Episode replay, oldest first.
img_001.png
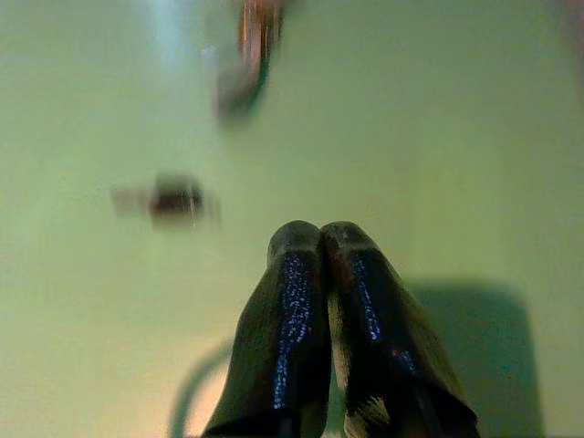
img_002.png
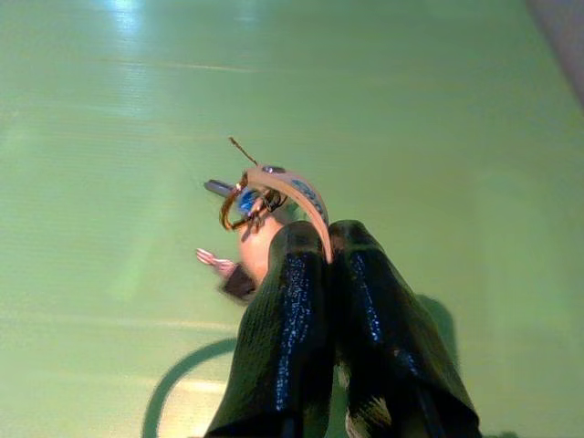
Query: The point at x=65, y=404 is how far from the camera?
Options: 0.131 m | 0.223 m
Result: 0.131 m
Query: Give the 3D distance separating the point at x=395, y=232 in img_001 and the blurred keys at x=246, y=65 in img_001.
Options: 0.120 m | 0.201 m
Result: 0.120 m
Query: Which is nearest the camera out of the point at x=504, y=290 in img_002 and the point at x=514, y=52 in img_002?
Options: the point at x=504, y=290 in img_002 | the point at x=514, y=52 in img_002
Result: the point at x=504, y=290 in img_002
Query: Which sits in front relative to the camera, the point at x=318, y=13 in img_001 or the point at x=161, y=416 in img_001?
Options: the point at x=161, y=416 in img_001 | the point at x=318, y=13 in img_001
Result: the point at x=161, y=416 in img_001
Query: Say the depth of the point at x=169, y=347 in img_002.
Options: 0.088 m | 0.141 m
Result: 0.141 m
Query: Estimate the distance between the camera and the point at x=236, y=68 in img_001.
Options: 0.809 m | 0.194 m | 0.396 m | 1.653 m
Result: 0.194 m
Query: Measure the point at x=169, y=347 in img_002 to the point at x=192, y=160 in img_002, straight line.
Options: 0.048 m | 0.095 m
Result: 0.095 m
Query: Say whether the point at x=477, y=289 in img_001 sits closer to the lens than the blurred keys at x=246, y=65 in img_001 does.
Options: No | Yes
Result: Yes
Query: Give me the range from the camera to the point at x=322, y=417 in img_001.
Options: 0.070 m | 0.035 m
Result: 0.070 m
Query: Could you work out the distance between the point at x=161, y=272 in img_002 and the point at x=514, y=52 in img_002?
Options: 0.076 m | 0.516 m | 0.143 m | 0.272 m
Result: 0.272 m
